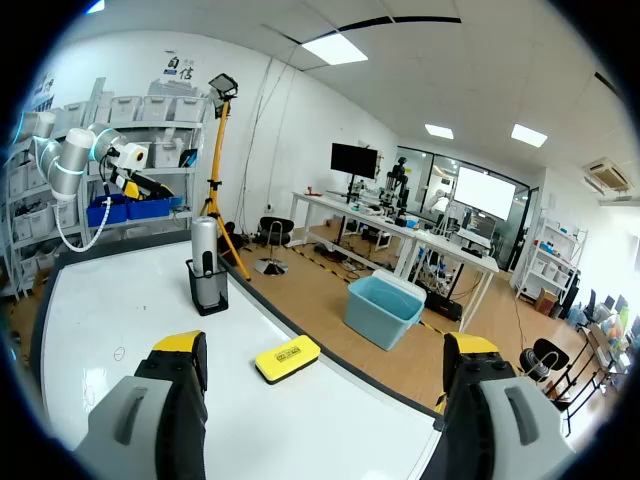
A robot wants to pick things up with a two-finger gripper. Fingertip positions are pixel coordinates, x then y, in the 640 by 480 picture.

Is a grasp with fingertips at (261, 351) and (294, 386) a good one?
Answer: Yes

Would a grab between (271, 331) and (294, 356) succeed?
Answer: No

